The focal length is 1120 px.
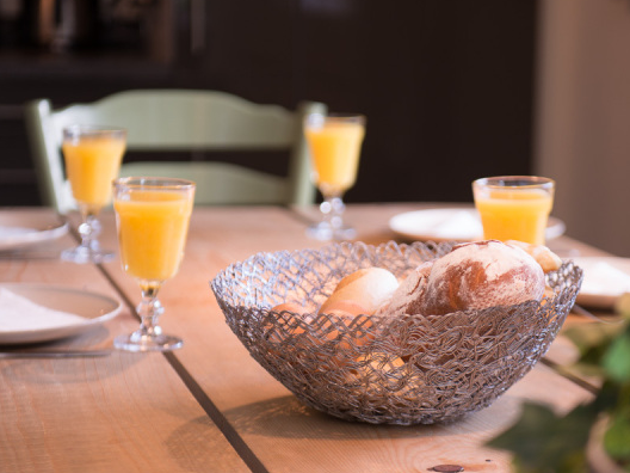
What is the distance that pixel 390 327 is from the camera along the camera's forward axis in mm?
712

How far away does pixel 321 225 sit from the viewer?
1551 millimetres

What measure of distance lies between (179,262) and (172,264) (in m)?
0.01

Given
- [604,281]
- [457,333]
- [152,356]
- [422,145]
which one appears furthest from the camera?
[422,145]

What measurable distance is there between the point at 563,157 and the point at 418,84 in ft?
1.62

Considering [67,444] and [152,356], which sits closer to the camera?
[67,444]

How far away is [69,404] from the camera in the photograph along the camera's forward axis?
0.85 metres

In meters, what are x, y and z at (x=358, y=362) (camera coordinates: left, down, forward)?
(-0.03, 0.08, 0.73)

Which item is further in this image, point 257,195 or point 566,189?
point 566,189

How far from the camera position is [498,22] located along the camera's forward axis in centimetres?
325

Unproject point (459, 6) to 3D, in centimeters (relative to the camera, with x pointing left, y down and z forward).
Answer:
(-42, -67, 322)

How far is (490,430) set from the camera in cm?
78

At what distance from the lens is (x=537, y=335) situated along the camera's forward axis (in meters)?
0.76

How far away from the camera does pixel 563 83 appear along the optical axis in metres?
3.27

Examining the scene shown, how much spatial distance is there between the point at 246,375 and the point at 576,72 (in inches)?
98.7

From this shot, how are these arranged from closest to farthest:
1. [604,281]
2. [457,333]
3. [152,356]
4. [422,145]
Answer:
[457,333], [152,356], [604,281], [422,145]

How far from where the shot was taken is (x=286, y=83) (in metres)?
3.19

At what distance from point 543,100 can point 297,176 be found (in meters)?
1.55

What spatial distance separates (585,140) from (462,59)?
43cm

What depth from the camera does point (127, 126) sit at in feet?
6.74

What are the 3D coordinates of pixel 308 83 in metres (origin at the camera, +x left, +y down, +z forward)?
(0.02, -0.44, 3.19)

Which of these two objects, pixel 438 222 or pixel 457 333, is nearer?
pixel 457 333

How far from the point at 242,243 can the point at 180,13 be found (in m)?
1.81
